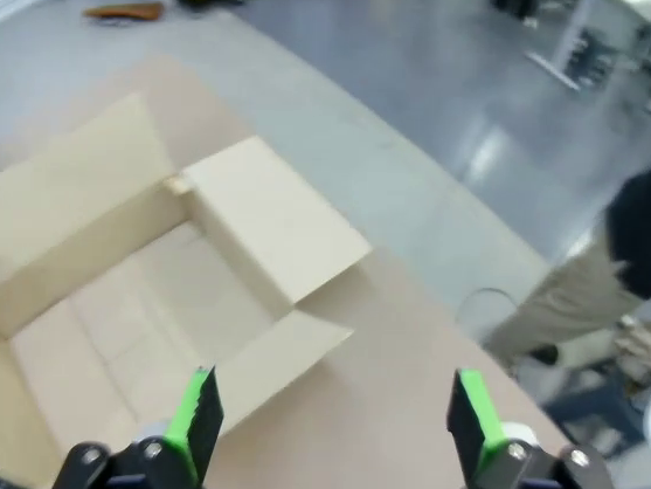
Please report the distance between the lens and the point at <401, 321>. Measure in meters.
~0.556 meters
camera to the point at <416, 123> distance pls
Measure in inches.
~84.3 inches
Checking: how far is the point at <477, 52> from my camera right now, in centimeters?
~266.9 centimeters
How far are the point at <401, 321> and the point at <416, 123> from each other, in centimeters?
~179.0 centimeters
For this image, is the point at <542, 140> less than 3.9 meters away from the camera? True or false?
True
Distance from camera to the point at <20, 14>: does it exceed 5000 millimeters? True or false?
False
